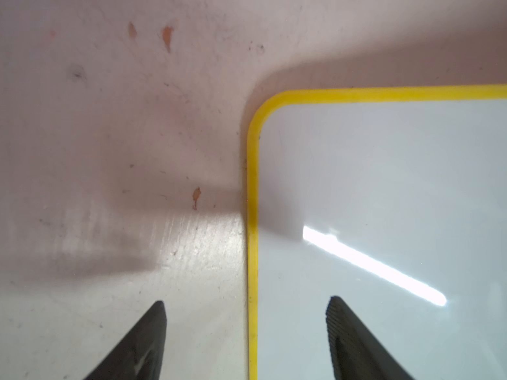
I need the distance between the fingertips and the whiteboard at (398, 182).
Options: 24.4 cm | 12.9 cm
12.9 cm
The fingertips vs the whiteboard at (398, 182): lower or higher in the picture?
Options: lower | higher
lower
